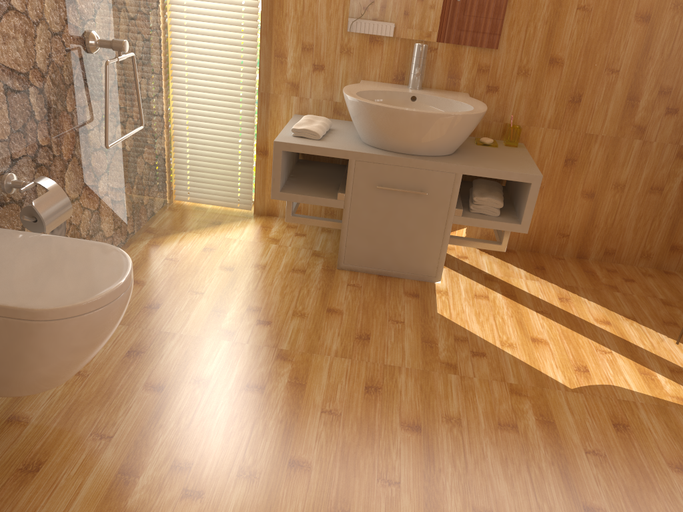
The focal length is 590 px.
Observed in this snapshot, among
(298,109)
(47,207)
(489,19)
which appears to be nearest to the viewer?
(47,207)

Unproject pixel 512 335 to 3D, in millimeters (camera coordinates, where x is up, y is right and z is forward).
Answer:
(-323, 693, 2397)

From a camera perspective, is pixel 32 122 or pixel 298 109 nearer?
pixel 32 122

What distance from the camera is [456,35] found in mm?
2706

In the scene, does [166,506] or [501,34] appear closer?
[166,506]

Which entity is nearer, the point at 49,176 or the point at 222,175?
the point at 49,176

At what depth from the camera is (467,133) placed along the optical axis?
250 cm

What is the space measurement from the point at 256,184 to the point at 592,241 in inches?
70.3

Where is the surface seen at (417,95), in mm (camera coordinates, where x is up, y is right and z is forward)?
(740, 348, 2718)

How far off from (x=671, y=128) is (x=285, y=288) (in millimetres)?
1961

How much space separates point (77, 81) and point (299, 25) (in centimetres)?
110

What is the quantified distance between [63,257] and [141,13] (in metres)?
1.42

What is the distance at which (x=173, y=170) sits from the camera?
3184mm

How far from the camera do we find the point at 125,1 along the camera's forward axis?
7.80 ft

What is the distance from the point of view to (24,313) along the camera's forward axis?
135 cm

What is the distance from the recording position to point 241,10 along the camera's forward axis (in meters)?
2.76

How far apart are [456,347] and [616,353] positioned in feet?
2.16

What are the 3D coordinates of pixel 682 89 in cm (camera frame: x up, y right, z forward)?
(76, 156, 271)

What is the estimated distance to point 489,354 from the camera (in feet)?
7.42

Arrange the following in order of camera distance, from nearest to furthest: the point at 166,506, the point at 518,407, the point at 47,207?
the point at 166,506, the point at 47,207, the point at 518,407

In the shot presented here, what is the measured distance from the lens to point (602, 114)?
9.16ft

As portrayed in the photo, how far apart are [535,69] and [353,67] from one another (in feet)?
2.77

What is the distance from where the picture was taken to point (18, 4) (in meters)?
1.72
